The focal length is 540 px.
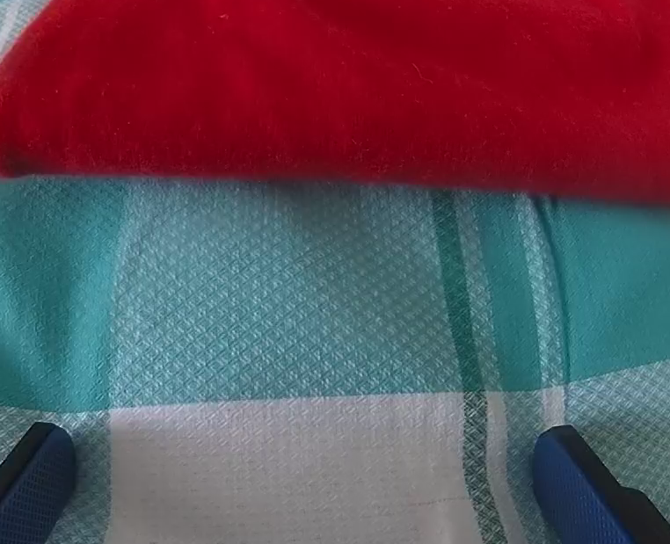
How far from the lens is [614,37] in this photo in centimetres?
15.1

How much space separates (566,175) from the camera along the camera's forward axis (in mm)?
126

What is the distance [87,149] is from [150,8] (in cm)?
4.8

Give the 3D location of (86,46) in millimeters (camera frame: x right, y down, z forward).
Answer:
(-62, -57, 118)

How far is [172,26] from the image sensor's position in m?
0.125

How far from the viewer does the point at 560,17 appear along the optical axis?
15.2 centimetres

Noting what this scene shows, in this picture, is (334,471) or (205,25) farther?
(205,25)

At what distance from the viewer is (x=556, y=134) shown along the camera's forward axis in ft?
0.409

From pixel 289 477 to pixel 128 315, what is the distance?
0.160 ft

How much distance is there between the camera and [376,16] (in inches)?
5.54

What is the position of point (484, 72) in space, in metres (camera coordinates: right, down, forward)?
(0.040, -0.053, 0.135)

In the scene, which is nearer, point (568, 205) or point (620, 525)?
point (620, 525)

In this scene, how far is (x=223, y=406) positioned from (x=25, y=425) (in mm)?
43

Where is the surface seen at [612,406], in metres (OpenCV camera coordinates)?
(0.063, 0.030, 0.108)

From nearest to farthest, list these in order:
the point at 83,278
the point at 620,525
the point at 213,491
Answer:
the point at 620,525, the point at 213,491, the point at 83,278

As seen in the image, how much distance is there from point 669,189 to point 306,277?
103 millimetres

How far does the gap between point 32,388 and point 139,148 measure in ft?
0.189

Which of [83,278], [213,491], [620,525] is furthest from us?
[83,278]

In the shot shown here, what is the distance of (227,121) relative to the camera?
0.113 meters

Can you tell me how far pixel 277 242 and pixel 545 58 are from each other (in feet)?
0.312

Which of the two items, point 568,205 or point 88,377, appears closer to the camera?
point 88,377

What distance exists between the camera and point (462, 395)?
108mm

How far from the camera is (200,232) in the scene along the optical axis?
122 mm
